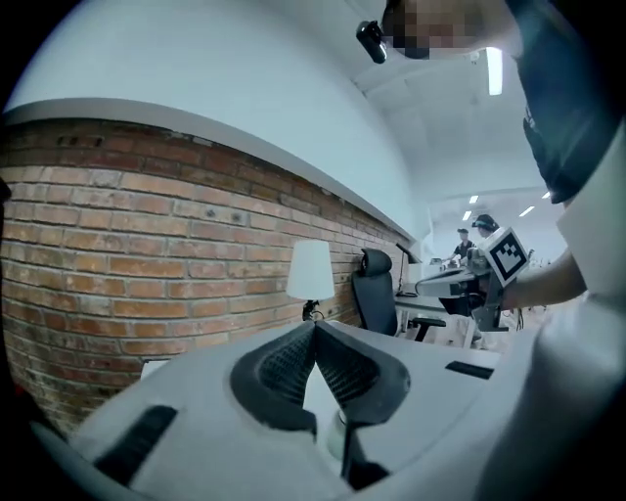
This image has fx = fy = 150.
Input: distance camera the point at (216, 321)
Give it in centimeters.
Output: 40.1 cm.
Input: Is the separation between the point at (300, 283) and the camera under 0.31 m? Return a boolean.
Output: False
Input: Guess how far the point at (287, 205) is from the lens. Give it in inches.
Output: 24.1 in.
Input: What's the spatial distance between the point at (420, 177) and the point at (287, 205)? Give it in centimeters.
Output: 273.8 cm.
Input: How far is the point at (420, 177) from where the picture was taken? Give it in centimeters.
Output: 213.8 cm.
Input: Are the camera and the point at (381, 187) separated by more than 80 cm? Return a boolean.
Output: True
